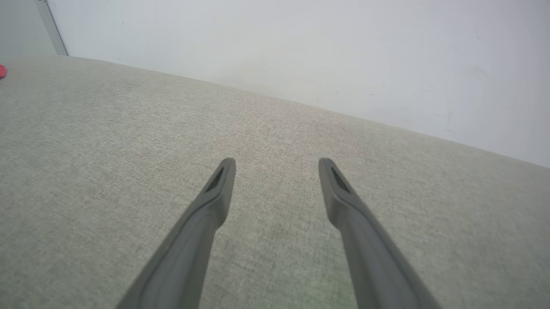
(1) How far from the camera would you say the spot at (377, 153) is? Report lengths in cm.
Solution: 21.0 cm.
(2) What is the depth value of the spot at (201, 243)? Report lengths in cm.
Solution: 7.0 cm.
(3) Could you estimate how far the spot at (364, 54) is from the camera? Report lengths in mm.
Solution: 418 mm.
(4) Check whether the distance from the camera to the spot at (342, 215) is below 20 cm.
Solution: Yes.
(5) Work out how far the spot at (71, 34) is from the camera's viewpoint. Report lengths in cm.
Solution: 68.2 cm.
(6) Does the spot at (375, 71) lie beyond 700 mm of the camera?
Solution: No.
